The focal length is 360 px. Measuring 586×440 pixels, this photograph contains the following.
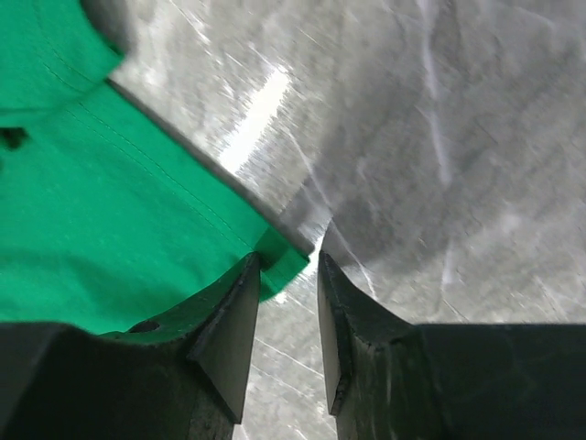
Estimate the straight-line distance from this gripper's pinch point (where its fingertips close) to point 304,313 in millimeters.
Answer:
34

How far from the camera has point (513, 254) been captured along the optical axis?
0.128m

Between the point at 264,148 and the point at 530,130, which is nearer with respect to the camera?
the point at 530,130

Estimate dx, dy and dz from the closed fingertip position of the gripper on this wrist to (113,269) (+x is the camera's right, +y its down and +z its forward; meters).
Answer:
(-0.089, 0.008, 0.032)

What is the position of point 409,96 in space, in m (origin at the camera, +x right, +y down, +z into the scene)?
(0.034, -0.037, 0.110)

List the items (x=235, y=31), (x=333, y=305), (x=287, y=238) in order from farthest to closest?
1. (x=287, y=238)
2. (x=235, y=31)
3. (x=333, y=305)

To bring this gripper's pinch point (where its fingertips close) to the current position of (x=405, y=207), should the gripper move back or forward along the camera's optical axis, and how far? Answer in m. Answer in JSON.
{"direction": "back", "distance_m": 0.020}

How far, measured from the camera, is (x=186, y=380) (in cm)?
6.1

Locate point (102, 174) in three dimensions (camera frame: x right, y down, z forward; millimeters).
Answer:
(-84, -18, 151)

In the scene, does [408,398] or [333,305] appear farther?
[333,305]

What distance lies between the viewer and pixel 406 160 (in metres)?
0.121

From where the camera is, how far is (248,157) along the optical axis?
5.27 inches

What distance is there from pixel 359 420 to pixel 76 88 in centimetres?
13.8

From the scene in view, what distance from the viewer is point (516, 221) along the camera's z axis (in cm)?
12.2

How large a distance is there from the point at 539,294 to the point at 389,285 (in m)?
0.055

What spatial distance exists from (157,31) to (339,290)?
10.2 centimetres

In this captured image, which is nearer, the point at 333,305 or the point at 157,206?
the point at 333,305

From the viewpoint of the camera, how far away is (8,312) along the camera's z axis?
0.221m

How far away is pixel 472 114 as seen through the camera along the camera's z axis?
0.108 meters

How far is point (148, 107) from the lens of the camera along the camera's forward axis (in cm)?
13.3

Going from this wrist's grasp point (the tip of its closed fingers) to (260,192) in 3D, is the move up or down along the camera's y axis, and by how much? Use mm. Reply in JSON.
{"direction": "up", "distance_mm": 28}

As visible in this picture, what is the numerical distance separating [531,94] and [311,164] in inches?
2.75

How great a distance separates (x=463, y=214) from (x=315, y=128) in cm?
5.9

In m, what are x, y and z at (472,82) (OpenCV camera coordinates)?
(0.050, -0.040, 0.104)

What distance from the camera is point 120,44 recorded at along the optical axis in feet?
0.406

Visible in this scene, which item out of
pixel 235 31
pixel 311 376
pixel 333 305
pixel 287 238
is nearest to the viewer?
pixel 333 305

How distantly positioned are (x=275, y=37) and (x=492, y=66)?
0.210ft
